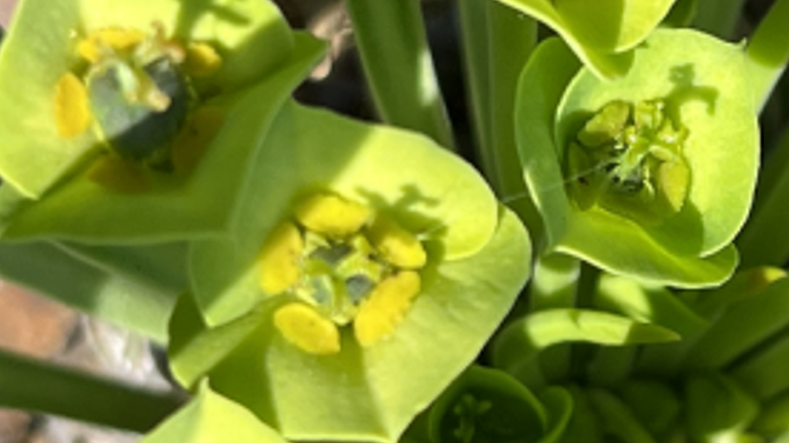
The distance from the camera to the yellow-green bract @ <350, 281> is 15.6 cm.
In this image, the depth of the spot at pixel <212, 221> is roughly 15.1 cm.
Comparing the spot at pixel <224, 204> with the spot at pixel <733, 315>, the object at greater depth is the spot at pixel <733, 315>.
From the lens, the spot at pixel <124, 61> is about 15.2 cm away.
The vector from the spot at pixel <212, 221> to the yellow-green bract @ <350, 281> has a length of 1.0 cm.
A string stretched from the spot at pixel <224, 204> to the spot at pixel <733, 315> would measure 6.2 cm.
